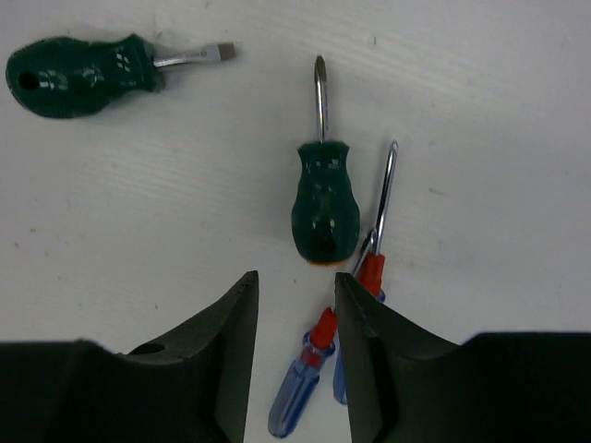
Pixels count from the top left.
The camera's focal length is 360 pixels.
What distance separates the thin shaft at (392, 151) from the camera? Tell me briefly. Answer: About 184 mm.
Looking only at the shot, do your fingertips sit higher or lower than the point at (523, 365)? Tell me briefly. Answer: The fingertips are higher in the shot.
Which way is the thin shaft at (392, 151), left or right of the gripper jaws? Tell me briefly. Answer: Right.
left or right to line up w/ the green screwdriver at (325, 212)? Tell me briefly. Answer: Right.
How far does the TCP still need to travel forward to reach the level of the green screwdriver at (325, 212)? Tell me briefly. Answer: 34 mm ahead.
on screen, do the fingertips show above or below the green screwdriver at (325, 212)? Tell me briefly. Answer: In the image, the fingertips are below the green screwdriver at (325, 212).
